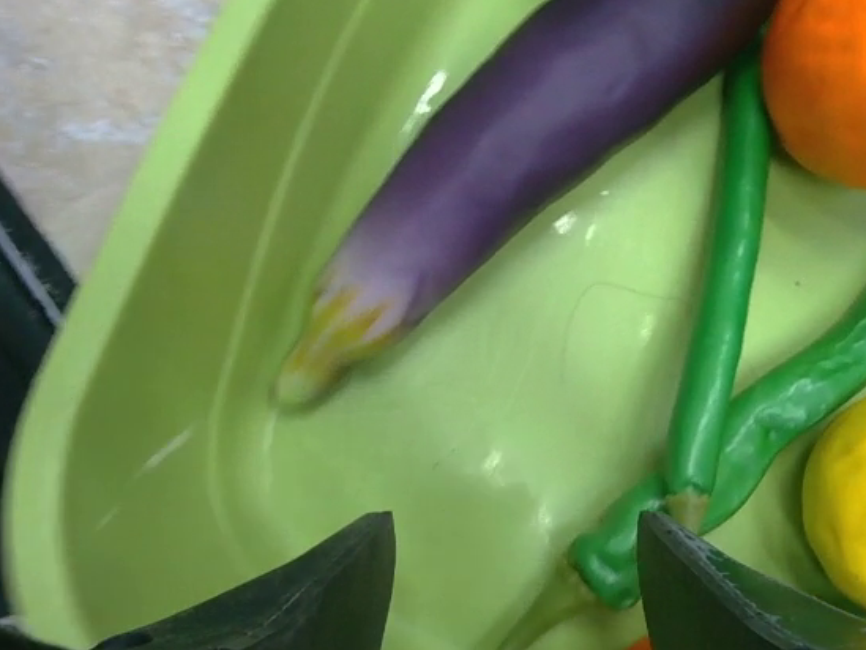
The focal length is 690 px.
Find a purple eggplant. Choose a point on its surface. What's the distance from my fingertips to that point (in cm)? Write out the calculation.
Where the fingertips would meet: at (509, 525), depth ≈ 14.6 cm
Purple eggplant: at (639, 30), depth ≈ 19.7 cm
Ahead = object depth − fingertip depth = 19.7 − 14.6 = 5.1 cm
Right of the fingertips ≈ 3.7 cm
Down from the fingertips ≈ -13.0 cm
Total distance = √(ahead² + right² + down²) = √(5.1² + 3.7² + (-13.0)²) = 14.4 cm
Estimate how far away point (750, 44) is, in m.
0.23
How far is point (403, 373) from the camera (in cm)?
20.9
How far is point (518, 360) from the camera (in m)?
0.22
